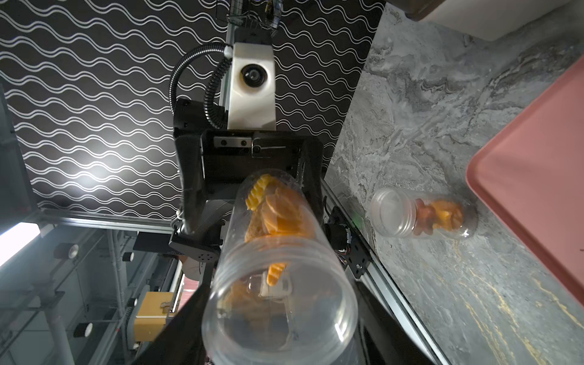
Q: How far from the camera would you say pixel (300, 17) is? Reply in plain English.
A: Maybe 590 millimeters.
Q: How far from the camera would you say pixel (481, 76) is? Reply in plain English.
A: Maybe 303 millimeters.
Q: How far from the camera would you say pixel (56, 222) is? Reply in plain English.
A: Maybe 682 millimeters.
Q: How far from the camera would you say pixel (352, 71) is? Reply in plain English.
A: Maybe 674 millimeters.
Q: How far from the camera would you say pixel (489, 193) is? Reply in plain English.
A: Maybe 273 millimeters.
